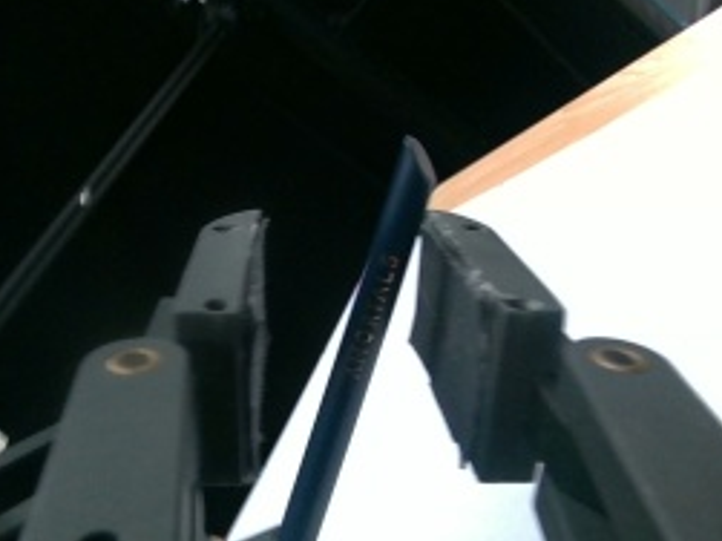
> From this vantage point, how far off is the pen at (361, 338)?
The pen at (361, 338) sits about 3.7 in away.
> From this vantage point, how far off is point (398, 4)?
Point (398, 4) sits about 56.2 in away.
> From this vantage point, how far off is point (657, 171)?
Point (657, 171) sits about 13.7 in away.
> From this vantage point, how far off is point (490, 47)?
Point (490, 47) sits about 57.2 in away.
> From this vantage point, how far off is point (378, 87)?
Point (378, 87) sits about 59.4 in away.
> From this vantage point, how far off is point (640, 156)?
Point (640, 156) sits about 14.5 in away.
